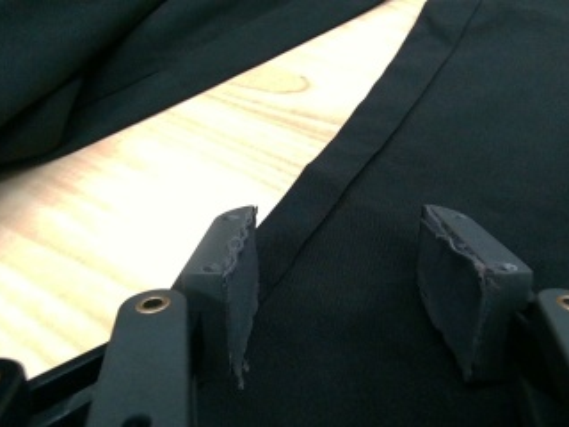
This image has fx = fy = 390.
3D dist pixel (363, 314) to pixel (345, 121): 8.1 centimetres
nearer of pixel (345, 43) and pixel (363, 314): pixel (363, 314)
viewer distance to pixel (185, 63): 17.3 centimetres
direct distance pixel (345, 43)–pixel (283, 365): 14.2 centimetres
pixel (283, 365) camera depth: 8.7 centimetres
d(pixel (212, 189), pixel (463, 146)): 9.0 centimetres
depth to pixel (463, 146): 13.4 centimetres
